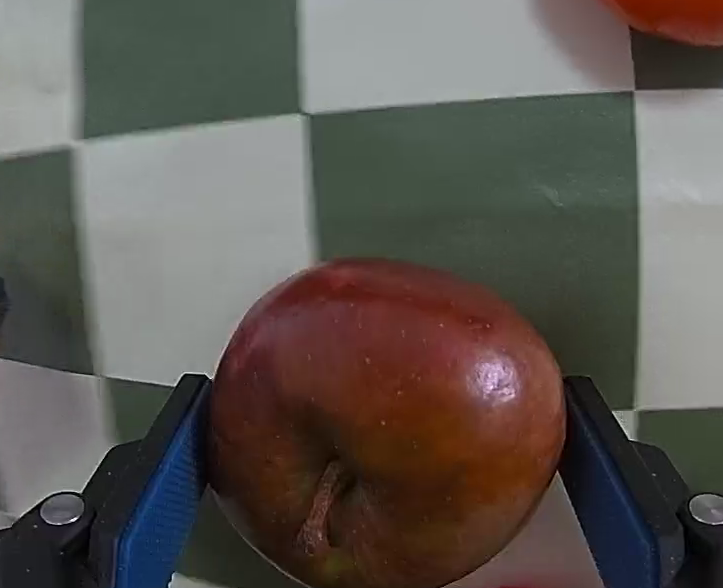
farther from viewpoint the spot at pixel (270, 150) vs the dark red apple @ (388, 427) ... The spot at pixel (270, 150).
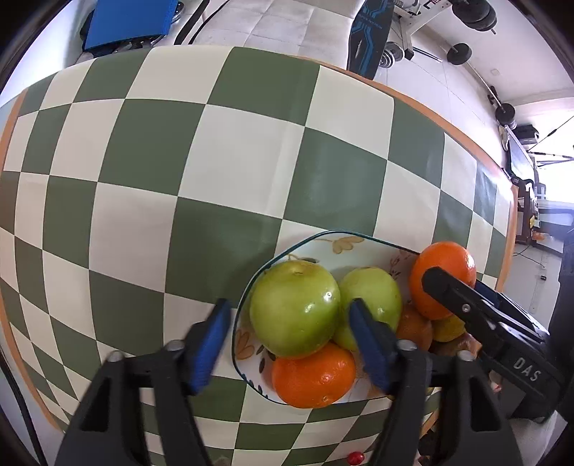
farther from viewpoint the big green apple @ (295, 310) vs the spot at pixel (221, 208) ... The spot at pixel (221, 208).
